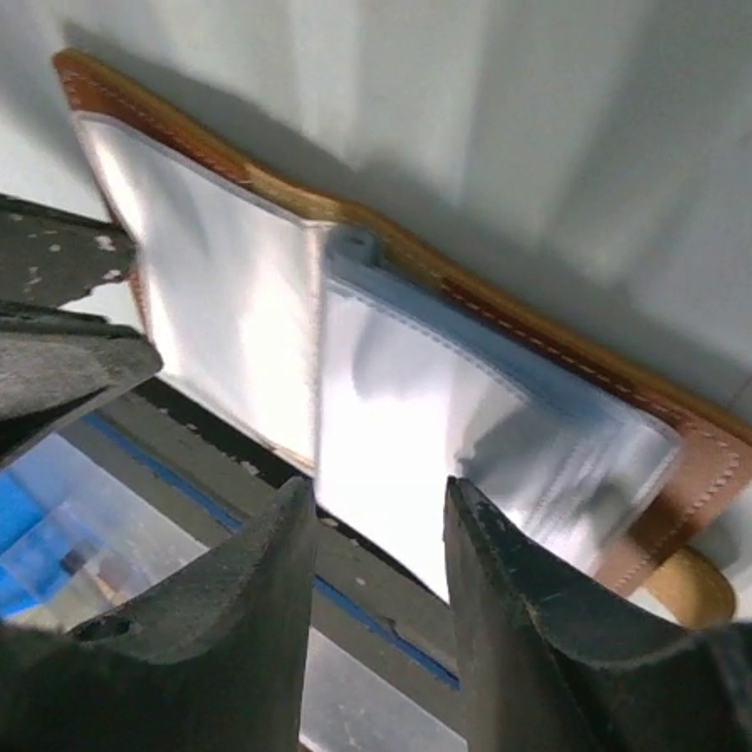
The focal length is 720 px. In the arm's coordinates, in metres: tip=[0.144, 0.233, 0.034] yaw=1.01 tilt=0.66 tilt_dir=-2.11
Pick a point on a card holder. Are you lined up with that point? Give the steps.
Card holder: pixel (724, 449)
Going straight down, the gripper lands at: (407, 458)
Error right in the image ≈ 0.052 m
Error up in the image ≈ 0.037 m
Image right, in the arm's axes = (cos(yaw), sin(yaw)) = (cos(1.01), sin(1.01)) = (0.532, 0.847)
Image up, in the arm's axes = (-sin(yaw), cos(yaw)) = (-0.847, 0.532)
Move = error right × image right + error up × image up = 0.052 × (0.532, 0.847) + 0.037 × (-0.847, 0.532) = (-0.004, 0.064) m
New position = tip + move = (0.144, 0.233) + (-0.004, 0.064) = (0.140, 0.297) m
Length of the move = √((-0.004)² + 0.064²) = 0.064 m
Lined up (within 0.02 m)? 0.064 ≥ 0.02, so no
